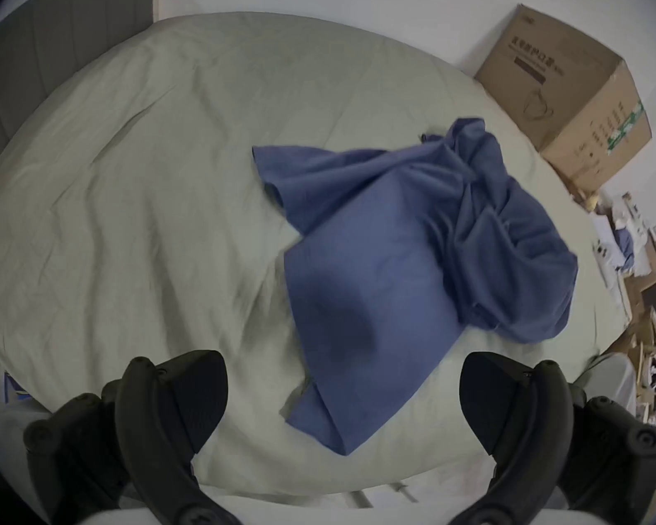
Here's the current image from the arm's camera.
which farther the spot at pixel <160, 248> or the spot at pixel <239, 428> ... the spot at pixel <160, 248>
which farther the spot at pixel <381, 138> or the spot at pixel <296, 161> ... the spot at pixel <381, 138>
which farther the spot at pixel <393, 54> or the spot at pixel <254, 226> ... the spot at pixel <393, 54>
